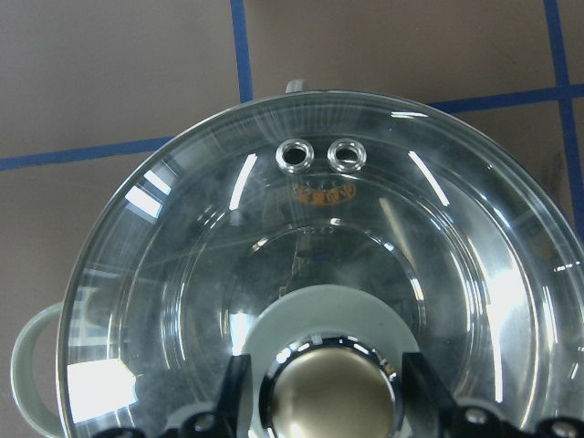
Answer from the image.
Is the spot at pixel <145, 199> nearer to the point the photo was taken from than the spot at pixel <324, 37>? Yes.
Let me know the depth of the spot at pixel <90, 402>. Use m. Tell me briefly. It's about 0.191 meters away.
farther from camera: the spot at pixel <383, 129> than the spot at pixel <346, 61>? No.
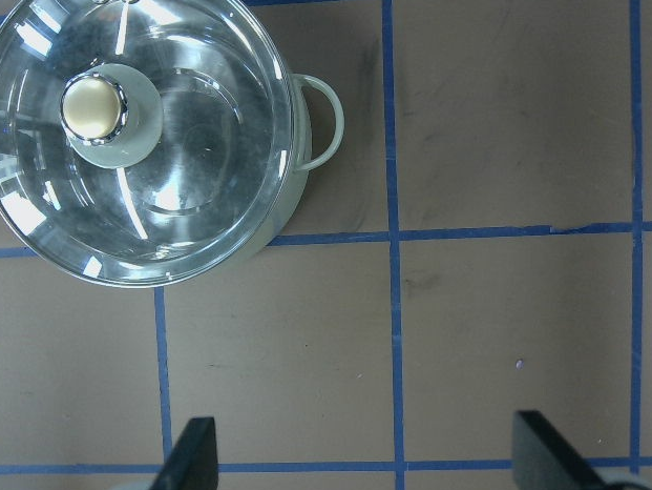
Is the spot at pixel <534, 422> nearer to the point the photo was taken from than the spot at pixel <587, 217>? Yes.
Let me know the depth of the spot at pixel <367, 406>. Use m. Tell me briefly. It's about 0.503 meters away.
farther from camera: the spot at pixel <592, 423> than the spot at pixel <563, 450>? Yes.
